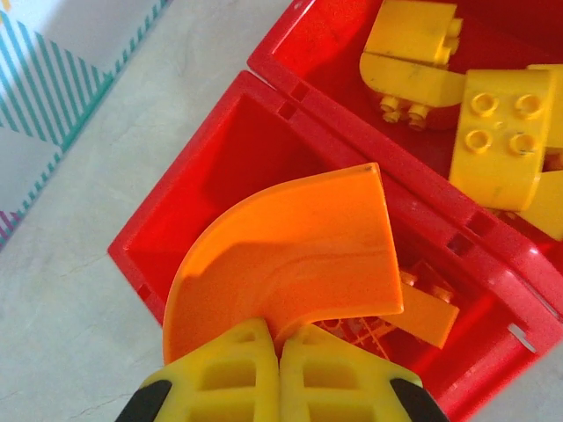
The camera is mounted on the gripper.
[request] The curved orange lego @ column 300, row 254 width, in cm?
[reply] 3.5 centimeters
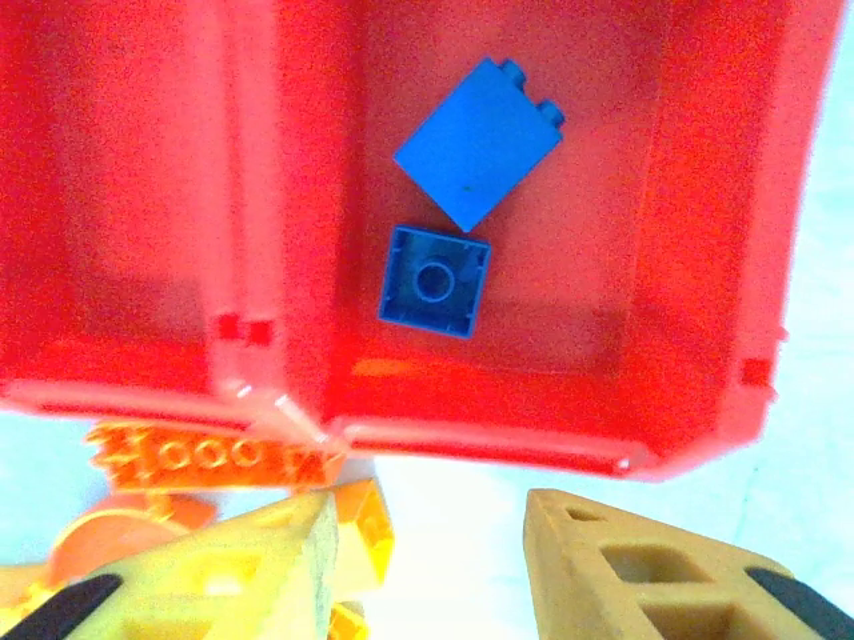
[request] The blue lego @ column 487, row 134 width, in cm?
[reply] 3.8 centimeters
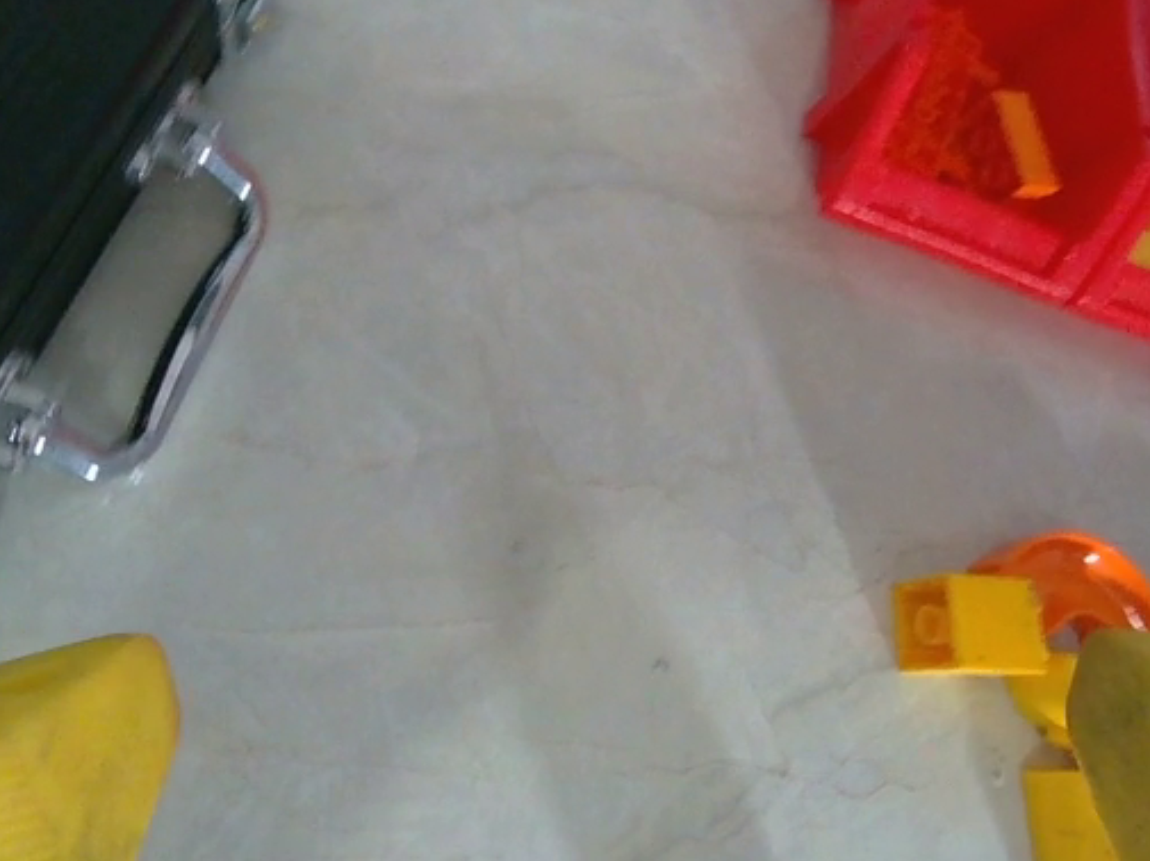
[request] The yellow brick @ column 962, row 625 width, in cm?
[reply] 3.2 centimeters
